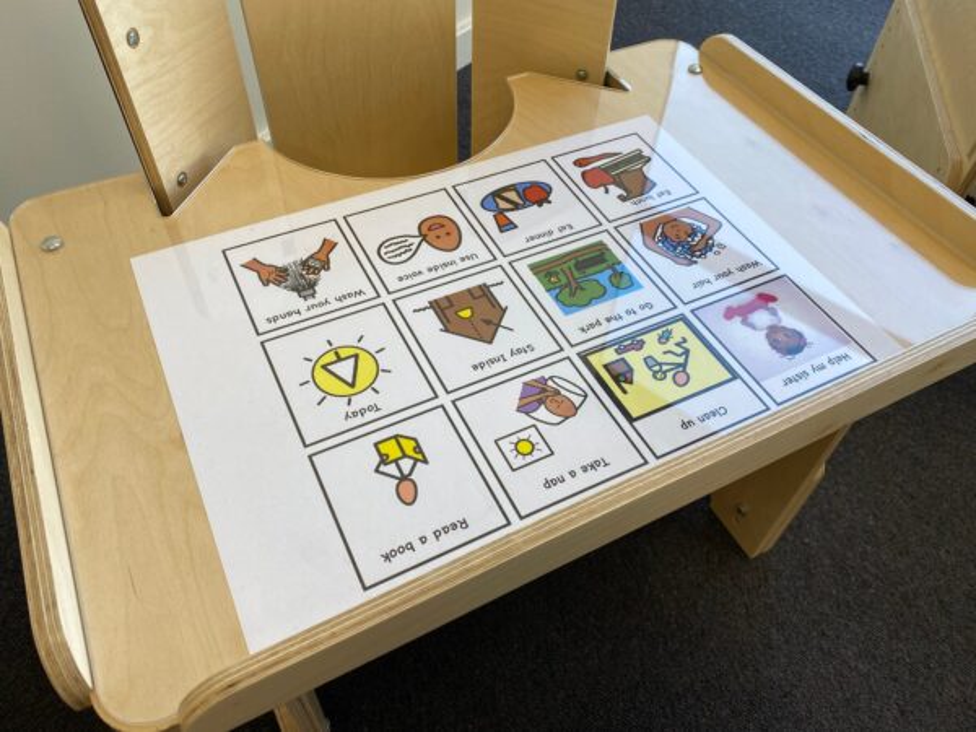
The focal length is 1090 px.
further back: the white paper or the wooden desk leg near (773, 495): The wooden desk leg
